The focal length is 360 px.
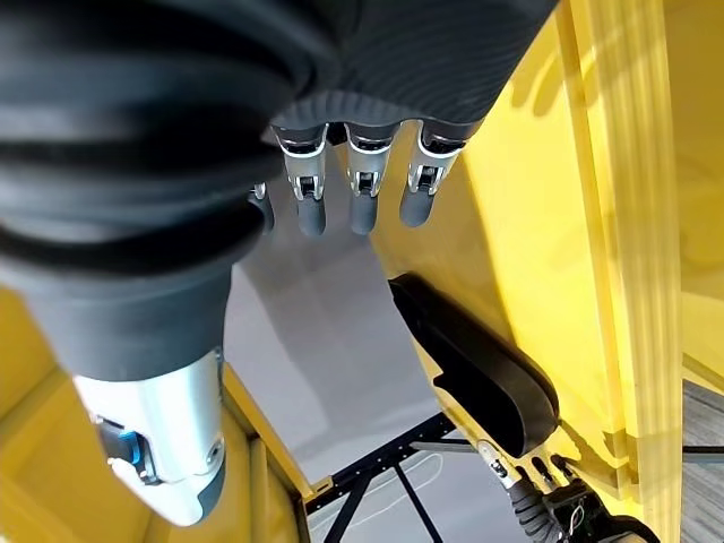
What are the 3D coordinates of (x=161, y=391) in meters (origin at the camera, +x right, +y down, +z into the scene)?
(-0.033, 0.018, 0.064)

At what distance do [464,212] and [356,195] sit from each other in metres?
0.194

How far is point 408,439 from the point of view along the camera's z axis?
2.675 feet

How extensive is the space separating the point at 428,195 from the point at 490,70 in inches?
3.31

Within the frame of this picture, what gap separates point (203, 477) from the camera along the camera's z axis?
2.92 inches

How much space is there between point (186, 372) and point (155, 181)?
3.4 cm

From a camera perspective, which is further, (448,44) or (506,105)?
(506,105)

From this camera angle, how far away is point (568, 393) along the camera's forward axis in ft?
1.078

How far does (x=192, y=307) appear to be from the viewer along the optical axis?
60 millimetres

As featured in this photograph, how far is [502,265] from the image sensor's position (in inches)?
12.74

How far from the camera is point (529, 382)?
1.161ft

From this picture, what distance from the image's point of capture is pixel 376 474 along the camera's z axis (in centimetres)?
78.7

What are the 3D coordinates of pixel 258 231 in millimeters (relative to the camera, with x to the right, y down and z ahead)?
(-15, -10, 64)

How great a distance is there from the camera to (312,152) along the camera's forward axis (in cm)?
14.8

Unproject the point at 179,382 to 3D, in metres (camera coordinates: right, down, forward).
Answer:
(-0.030, 0.017, 0.064)

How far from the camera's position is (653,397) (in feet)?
0.884

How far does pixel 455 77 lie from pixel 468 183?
0.832 feet

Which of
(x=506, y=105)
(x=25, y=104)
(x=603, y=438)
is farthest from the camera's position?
(x=603, y=438)

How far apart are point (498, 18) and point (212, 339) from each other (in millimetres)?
80

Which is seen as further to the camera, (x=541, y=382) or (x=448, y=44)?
(x=541, y=382)

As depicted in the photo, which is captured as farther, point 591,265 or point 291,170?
point 591,265

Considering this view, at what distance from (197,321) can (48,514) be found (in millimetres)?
233

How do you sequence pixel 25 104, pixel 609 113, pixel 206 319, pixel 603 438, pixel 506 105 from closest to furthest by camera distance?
pixel 25 104 → pixel 206 319 → pixel 609 113 → pixel 506 105 → pixel 603 438
